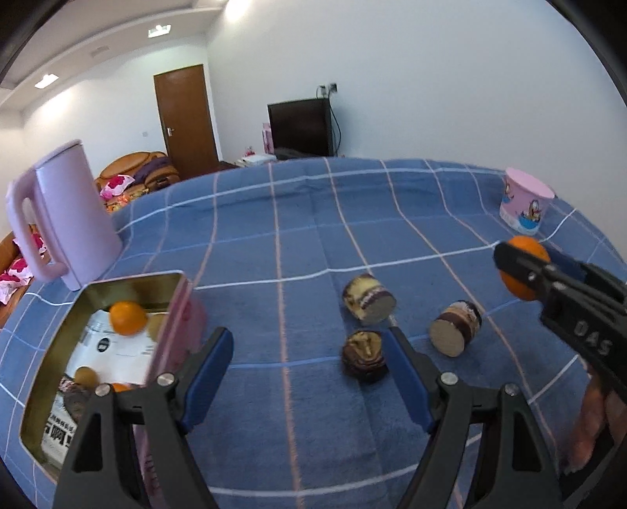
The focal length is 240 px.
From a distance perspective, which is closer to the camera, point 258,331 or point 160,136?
point 258,331

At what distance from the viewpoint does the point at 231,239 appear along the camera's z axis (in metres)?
0.30

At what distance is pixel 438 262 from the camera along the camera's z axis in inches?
9.10

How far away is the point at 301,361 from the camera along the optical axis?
0.16 metres

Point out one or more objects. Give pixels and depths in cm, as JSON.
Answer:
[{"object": "pink tin", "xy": [178, 313], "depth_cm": 15.2}]

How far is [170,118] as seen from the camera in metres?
2.88

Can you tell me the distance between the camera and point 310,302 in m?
0.20

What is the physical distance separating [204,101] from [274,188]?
165.36 inches

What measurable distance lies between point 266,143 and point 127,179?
6.523ft

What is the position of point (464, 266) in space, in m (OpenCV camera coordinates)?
(0.172, -0.001, 0.220)

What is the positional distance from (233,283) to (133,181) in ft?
10.74

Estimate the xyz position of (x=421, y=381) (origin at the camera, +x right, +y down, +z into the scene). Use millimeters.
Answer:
(39, 39, 69)

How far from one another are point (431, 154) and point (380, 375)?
1.23 metres

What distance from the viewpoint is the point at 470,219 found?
0.983 feet

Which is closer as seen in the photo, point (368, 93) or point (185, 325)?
point (185, 325)

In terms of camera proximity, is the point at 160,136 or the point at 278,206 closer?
the point at 278,206

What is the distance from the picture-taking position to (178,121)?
9.790 ft

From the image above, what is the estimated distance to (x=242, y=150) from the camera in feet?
9.63
